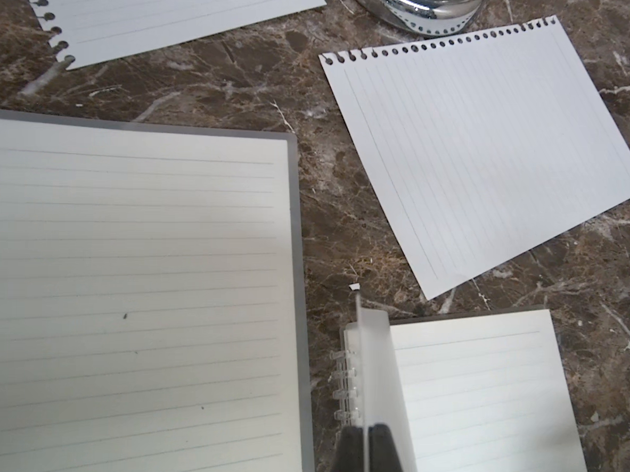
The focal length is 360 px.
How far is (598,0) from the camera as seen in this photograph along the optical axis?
0.346 metres

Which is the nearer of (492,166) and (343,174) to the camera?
(343,174)

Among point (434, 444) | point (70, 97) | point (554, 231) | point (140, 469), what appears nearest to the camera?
point (140, 469)

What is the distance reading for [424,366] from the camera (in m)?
0.204

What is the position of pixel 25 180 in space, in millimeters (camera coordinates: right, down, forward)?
(-142, -26, 201)

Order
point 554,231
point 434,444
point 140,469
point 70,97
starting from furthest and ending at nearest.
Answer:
point 554,231
point 70,97
point 434,444
point 140,469

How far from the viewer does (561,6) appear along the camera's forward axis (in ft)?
1.085

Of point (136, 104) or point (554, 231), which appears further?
point (554, 231)

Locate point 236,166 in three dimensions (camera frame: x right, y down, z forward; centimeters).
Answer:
(-4.5, -3.8, 22.1)

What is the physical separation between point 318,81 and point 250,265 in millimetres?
133

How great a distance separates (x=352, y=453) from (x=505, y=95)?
0.297m

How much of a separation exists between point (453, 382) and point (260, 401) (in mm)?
111

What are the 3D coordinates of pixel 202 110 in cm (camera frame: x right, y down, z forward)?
(-6.7, -7.2, 23.5)

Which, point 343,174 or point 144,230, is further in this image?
point 343,174

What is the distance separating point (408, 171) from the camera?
24.6 centimetres

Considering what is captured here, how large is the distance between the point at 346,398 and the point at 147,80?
0.697 feet

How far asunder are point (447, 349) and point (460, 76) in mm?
203

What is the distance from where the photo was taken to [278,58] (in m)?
0.255

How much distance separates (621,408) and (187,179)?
31.5cm

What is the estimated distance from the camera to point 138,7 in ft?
0.814

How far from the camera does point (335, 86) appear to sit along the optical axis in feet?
0.834

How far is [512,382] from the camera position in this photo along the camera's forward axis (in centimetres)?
21.0

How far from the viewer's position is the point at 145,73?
0.236 m
